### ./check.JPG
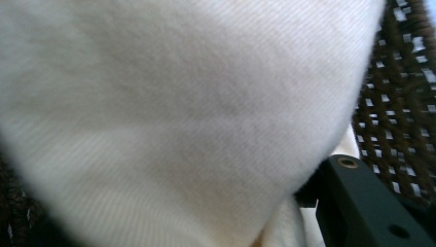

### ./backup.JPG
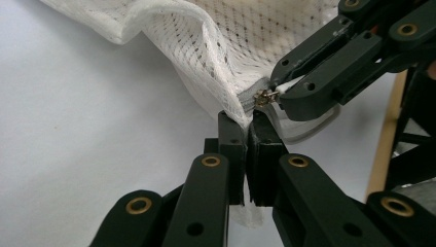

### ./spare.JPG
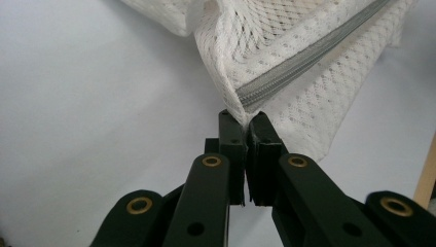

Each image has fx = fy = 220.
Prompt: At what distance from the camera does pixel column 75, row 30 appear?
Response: Measured from the camera, pixel column 75, row 30 is 16 centimetres away.

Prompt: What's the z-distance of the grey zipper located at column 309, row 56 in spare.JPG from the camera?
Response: The grey zipper located at column 309, row 56 in spare.JPG lies at roughly 14 centimetres from the camera.

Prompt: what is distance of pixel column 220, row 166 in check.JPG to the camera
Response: Pixel column 220, row 166 in check.JPG sits 6 centimetres from the camera.

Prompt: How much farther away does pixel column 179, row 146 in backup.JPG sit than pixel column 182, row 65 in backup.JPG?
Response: Along the optical axis, pixel column 179, row 146 in backup.JPG is offset behind pixel column 182, row 65 in backup.JPG by 4 centimetres.

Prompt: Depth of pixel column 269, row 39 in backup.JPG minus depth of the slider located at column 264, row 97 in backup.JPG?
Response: How much farther pixel column 269, row 39 in backup.JPG is than the slider located at column 264, row 97 in backup.JPG from the camera: 9 centimetres.

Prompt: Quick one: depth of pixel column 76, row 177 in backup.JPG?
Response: Pixel column 76, row 177 in backup.JPG appears at a camera distance of 13 centimetres.

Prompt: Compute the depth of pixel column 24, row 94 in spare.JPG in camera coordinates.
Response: The camera's distance to pixel column 24, row 94 in spare.JPG comes out to 14 centimetres.

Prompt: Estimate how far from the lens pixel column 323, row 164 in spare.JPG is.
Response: Pixel column 323, row 164 in spare.JPG lies at roughly 18 centimetres from the camera.

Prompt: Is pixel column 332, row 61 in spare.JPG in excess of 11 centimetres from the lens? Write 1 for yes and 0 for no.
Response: 1

